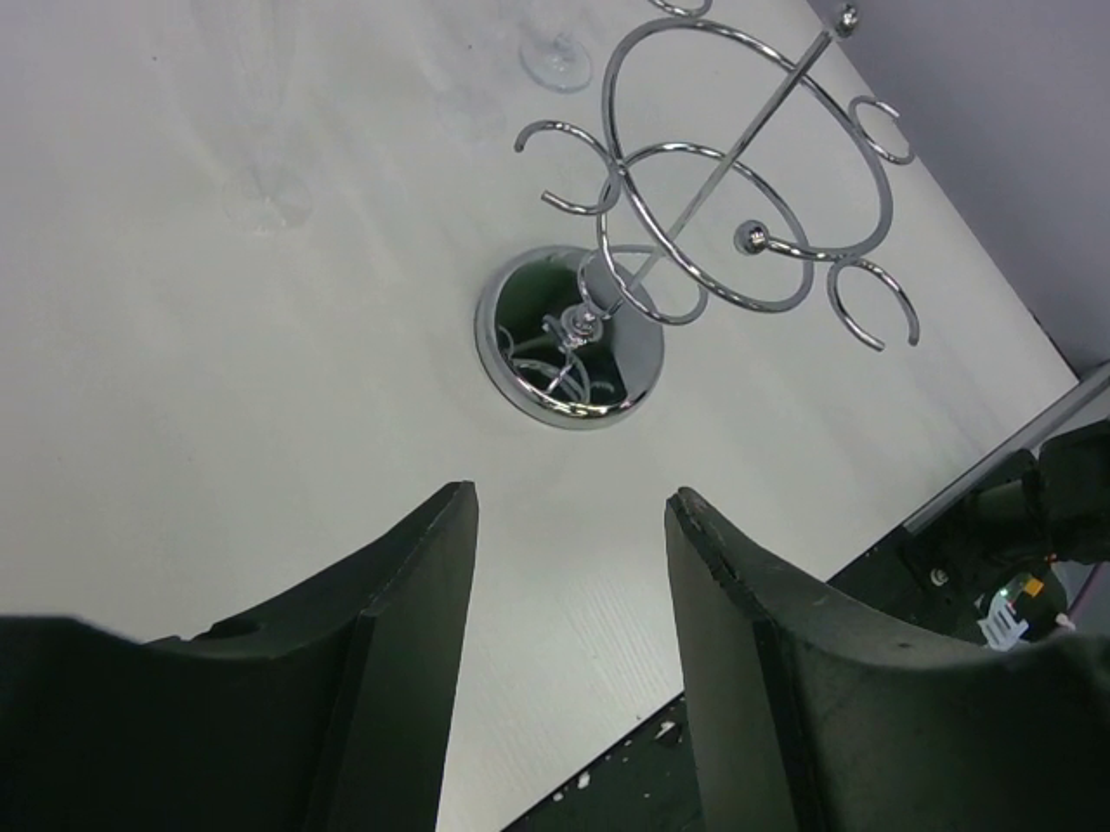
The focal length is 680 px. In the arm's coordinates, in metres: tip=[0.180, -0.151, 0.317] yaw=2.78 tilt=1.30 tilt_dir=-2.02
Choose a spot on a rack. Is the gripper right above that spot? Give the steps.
Rack: pixel (585, 325)
Where the gripper would land: (415, 635)
Error right in the image ~ 0.099 m
Error up in the image ~ 0.220 m
Image right, in the arm's axes = (cos(yaw), sin(yaw)) = (cos(2.78), sin(2.78)) = (-0.935, 0.354)
Image up, in the arm's axes = (-sin(yaw), cos(yaw)) = (-0.354, -0.935)
Move = error right * image right + error up * image up = 0.099 * (-0.935, 0.354) + 0.220 * (-0.354, -0.935) = (-0.170, -0.171) m
New position = tip + move = (0.180, -0.151) + (-0.170, -0.171) = (0.010, -0.322) m
Length of the move = sqrt((-0.170)**2 + (-0.171)**2) = 0.241 m
Lined up (within 0.02 m)? 0.241 >= 0.02, so no
